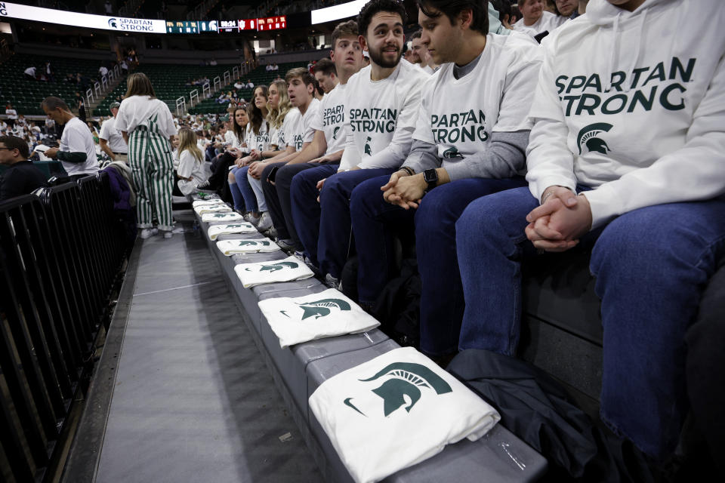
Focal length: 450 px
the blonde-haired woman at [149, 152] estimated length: 163 centimeters
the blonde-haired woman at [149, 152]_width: 40 centimeters
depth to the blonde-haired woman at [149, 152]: 436 centimeters
